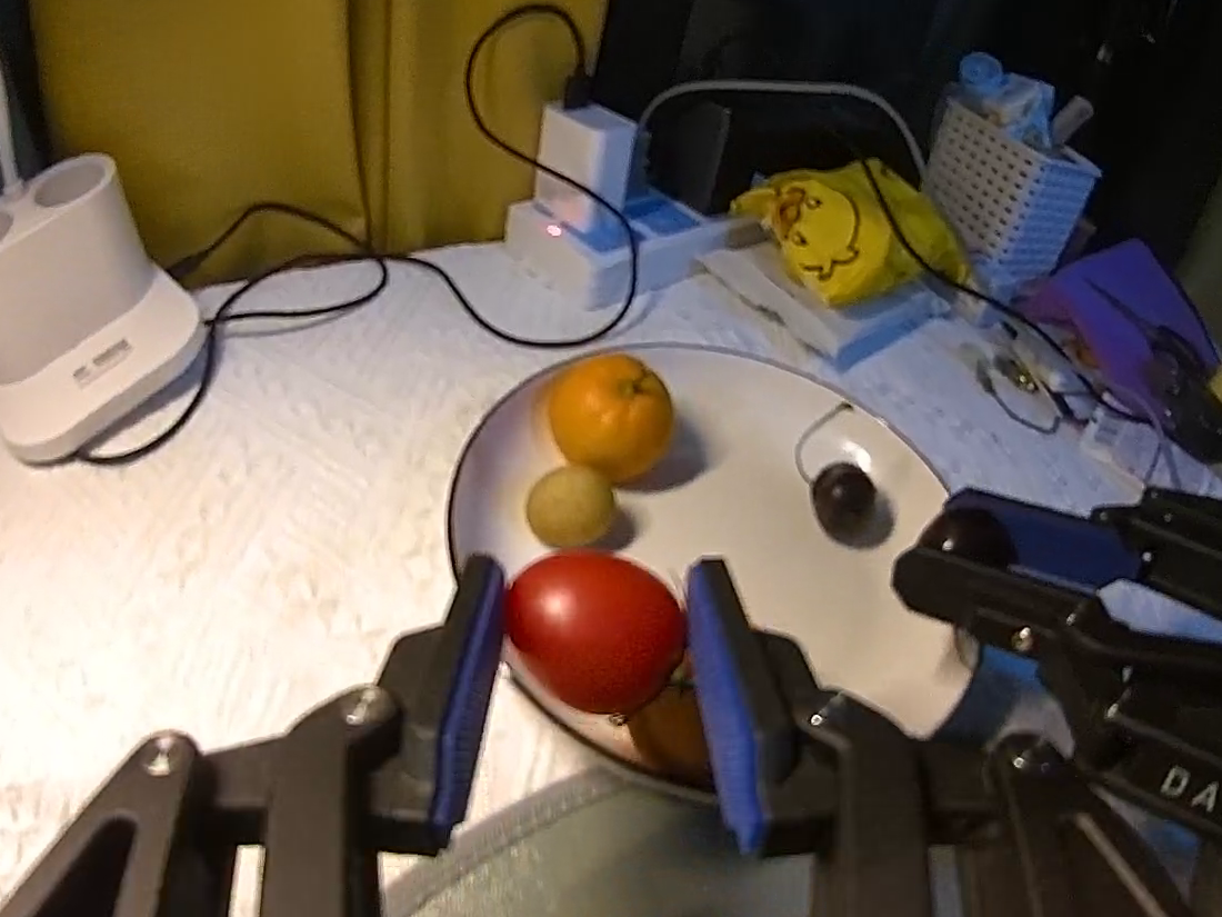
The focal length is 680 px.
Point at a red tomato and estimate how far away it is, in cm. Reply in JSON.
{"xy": [592, 623], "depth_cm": 11.1}
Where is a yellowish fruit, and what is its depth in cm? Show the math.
Location: (568, 501)
Edges: (526, 506), (614, 506)
Span in pixels = 614 - 526 = 88 px
Actual span ≈ 2.7 cm
Depth = focal length × actual span / span in pixels = 680 × 2.7 / 88 = 20.9 cm
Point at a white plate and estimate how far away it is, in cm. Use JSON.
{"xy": [728, 491], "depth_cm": 24.3}
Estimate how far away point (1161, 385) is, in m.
0.31
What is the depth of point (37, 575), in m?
0.17
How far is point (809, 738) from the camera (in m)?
0.07
